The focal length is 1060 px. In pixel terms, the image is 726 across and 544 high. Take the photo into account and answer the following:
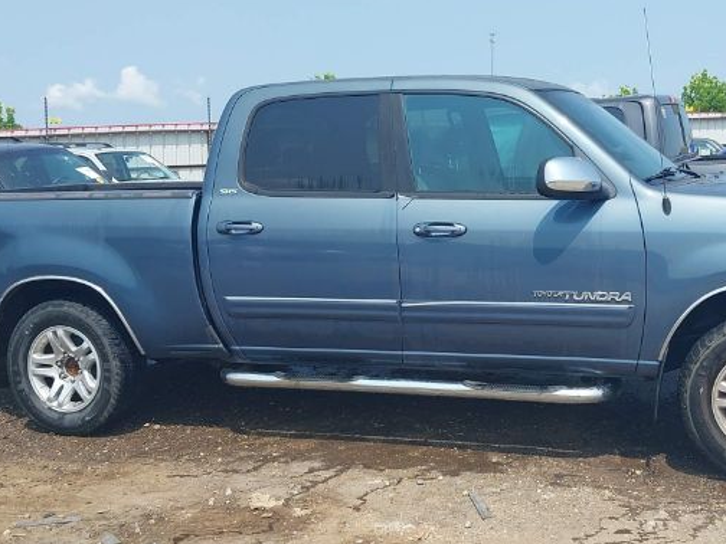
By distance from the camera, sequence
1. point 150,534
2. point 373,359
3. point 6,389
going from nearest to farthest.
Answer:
point 150,534
point 373,359
point 6,389

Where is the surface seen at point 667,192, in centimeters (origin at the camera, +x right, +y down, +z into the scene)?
(146, -39, 501)

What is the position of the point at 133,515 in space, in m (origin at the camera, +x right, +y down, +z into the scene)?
(-1.05, 1.12, 4.93)

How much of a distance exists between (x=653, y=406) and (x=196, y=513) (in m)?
2.81

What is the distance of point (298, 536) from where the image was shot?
14.9ft

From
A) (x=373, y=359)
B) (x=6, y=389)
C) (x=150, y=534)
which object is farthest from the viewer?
(x=6, y=389)

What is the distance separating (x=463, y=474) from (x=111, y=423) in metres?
2.16

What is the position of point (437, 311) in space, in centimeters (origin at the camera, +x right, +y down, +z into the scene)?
(37, 20, 531)

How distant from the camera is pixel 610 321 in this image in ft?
16.5

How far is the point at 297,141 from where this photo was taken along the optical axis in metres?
5.70

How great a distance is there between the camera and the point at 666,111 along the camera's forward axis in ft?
34.6

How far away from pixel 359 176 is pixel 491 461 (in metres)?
1.62

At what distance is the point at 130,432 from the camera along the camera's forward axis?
6.29 meters

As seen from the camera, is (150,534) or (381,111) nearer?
(150,534)

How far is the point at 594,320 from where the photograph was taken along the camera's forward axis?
16.5ft

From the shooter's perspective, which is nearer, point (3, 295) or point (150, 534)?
point (150, 534)

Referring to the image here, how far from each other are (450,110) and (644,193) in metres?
1.10

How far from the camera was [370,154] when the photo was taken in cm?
552

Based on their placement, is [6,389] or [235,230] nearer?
[235,230]

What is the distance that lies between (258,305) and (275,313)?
100 millimetres

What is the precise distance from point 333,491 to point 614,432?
167cm

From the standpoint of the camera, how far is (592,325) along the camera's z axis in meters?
5.05

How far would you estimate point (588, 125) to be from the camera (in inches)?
210
